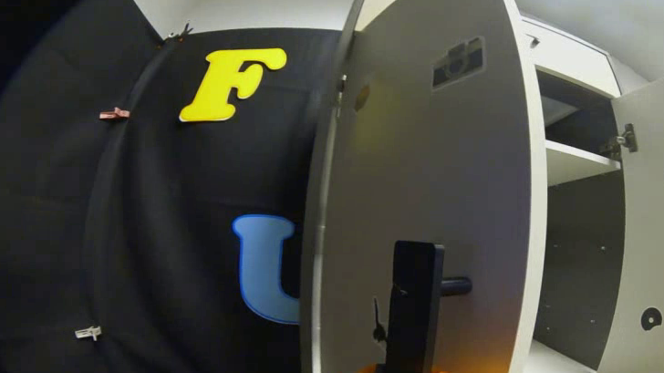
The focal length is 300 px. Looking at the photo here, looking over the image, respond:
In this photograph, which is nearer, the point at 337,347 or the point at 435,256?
the point at 435,256

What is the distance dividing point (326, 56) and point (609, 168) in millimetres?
846

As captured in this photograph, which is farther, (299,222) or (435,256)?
(299,222)

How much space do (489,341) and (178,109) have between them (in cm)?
96.2

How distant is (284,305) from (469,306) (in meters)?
0.687

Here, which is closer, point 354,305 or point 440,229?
point 440,229

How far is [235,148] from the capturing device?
789mm

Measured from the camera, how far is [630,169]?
299 millimetres

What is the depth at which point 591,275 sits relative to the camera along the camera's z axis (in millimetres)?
373

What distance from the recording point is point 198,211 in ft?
2.455

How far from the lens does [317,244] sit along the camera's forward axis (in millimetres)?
322

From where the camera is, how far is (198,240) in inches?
28.88

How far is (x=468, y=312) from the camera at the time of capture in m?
0.118

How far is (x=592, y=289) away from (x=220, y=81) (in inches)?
44.97

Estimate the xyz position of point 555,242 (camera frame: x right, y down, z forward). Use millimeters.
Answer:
(518, 130, 523)

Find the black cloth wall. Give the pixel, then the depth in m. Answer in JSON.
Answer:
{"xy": [163, 223], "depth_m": 0.730}

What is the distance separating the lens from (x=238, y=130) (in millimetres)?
799

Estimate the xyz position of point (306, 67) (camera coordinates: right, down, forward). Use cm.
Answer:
(-9.7, -42.5, 85.5)
